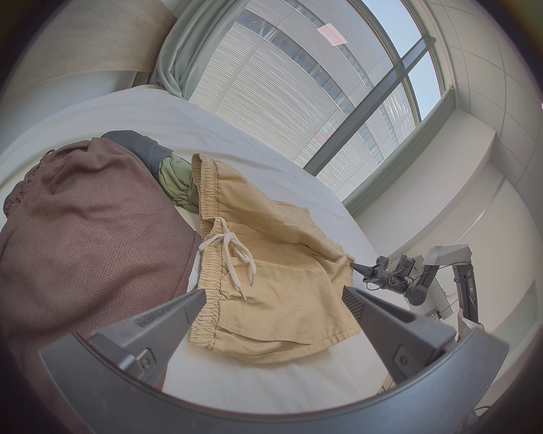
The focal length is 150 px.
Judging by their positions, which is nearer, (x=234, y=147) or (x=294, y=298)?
(x=294, y=298)

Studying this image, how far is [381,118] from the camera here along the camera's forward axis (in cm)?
118.5

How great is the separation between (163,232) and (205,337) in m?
0.130

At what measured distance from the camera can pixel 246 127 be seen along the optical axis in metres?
1.120

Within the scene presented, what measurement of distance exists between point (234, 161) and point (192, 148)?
150 millimetres

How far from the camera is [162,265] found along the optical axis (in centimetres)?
13.1

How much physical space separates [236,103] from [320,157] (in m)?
0.961

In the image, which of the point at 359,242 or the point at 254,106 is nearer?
the point at 359,242

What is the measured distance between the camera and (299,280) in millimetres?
287

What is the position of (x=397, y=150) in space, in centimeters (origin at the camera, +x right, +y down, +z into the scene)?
(161.1, -85.1, 138.7)

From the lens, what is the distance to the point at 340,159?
1471mm

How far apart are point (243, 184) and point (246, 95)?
3.695ft

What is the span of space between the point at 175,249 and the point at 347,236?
80.8 centimetres

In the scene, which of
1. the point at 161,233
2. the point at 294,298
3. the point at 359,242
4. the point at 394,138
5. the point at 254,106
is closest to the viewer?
the point at 161,233

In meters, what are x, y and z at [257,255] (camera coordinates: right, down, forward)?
(-0.024, 0.071, 0.265)

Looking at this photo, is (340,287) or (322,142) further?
(322,142)

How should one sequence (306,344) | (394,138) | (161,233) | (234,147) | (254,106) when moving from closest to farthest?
(161,233), (306,344), (234,147), (254,106), (394,138)

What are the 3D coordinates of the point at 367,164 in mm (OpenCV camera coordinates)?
(1243, -674, 1593)

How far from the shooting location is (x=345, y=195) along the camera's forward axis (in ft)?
6.181

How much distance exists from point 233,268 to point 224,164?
185 millimetres

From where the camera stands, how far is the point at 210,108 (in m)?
0.923

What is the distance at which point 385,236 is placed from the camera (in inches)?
65.19

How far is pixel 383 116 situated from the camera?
1.167m
